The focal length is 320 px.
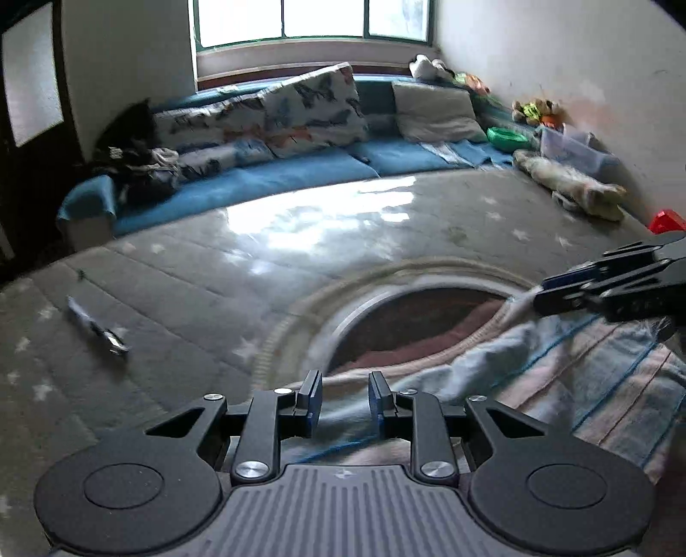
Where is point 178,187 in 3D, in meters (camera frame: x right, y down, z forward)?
(-0.756, -0.498, 1.207)

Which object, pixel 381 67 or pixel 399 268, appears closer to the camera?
pixel 399 268

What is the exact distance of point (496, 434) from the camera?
0.073 meters

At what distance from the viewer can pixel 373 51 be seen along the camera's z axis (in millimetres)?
2059

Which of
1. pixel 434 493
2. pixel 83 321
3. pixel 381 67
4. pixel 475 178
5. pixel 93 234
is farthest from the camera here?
pixel 381 67

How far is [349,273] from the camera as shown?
29.5cm

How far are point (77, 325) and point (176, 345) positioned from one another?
0.137 meters

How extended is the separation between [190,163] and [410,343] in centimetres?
148.0

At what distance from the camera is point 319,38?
6.216 ft

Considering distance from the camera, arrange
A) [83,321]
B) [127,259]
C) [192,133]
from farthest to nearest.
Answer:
1. [192,133]
2. [127,259]
3. [83,321]

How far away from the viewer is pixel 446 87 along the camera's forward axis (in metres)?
1.729

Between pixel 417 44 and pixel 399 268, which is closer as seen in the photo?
pixel 399 268

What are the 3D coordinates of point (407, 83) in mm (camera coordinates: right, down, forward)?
(378, -1384, 1673)

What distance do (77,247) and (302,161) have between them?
3.574 ft

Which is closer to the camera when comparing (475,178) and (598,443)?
(598,443)

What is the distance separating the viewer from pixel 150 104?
131.6 cm

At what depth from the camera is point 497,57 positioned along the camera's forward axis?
1.689 m

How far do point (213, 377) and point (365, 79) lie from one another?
6.489 ft

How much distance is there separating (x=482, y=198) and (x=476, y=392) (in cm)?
33.3

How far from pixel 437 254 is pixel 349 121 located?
5.265ft

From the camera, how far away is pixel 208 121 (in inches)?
52.88

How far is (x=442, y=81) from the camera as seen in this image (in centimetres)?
177.6

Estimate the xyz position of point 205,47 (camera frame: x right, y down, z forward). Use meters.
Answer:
(-1.119, -1.966, 1.699)
